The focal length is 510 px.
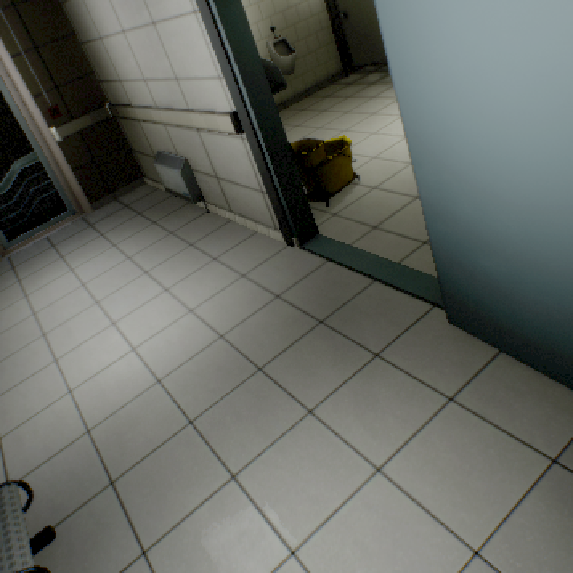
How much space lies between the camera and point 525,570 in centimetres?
198

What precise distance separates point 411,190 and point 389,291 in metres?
1.38

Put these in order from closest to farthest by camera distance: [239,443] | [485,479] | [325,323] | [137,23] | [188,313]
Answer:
[485,479] < [239,443] < [325,323] < [188,313] < [137,23]

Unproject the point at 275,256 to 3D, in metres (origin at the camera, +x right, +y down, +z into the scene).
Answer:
(-0.10, -0.27, 4.23)

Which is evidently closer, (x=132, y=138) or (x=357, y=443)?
(x=357, y=443)

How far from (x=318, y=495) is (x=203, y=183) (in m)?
3.54

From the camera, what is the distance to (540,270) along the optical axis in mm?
2149

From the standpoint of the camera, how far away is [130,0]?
408cm

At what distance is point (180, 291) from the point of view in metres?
4.25

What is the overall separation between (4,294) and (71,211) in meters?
1.71

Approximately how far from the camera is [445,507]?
2226mm

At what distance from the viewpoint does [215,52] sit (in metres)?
3.42

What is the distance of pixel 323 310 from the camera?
11.4 feet

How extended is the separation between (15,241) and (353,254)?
4739mm

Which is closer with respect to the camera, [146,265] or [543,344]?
[543,344]

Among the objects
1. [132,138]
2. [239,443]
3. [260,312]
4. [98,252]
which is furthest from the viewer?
[132,138]

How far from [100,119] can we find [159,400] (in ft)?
14.6

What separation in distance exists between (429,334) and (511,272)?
2.60 feet

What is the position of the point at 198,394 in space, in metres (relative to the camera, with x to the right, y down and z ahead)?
(-0.54, 0.63, 3.20)

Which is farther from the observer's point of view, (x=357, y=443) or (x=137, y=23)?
(x=137, y=23)

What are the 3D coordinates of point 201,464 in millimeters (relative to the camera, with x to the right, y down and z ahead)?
(-447, 893, 2770)

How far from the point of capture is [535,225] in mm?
2027

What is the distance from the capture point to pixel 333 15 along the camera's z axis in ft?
25.1
